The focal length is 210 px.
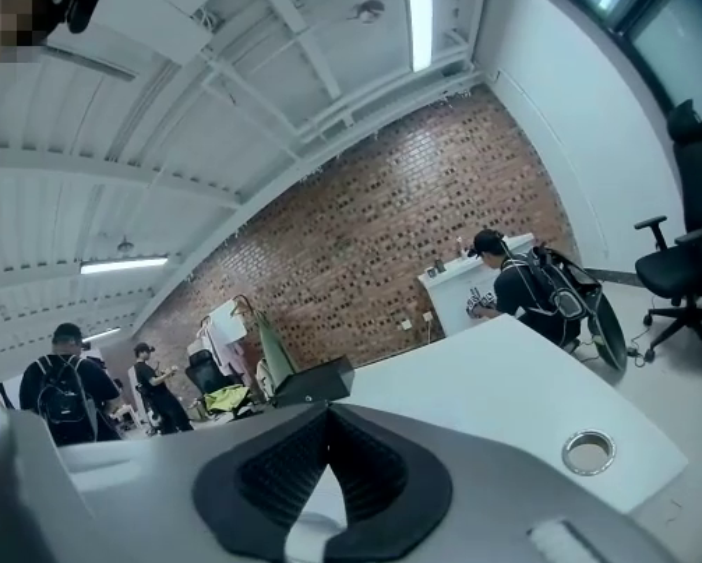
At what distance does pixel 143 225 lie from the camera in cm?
194.6

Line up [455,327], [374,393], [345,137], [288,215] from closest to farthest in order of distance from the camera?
1. [374,393]
2. [455,327]
3. [345,137]
4. [288,215]

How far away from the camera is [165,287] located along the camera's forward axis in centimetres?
326.0

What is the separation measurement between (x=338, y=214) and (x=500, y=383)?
2256 mm

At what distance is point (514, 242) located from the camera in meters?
1.56

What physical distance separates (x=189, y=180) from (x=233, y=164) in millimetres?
548

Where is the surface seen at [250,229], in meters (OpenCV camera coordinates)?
(-1.347, -0.724, 2.653)

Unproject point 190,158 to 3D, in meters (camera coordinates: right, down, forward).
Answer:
(-1.584, -1.300, 1.653)

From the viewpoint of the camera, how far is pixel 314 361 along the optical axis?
2.61 metres

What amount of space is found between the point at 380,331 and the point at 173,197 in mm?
2934

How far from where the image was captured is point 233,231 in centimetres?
270.0

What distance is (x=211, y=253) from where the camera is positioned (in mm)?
2869

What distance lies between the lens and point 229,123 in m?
1.57

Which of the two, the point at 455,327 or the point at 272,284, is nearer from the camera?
the point at 455,327

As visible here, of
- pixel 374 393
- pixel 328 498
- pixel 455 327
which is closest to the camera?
pixel 328 498

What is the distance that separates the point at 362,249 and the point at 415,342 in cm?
119.6

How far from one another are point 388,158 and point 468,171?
839 mm

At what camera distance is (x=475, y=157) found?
1.93 m

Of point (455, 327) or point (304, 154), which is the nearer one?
point (455, 327)

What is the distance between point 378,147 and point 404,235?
3.347ft

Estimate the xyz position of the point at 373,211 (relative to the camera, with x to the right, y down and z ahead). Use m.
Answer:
(0.245, -0.752, 2.247)

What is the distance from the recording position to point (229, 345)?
2.47 metres

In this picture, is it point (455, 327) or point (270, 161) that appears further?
point (270, 161)
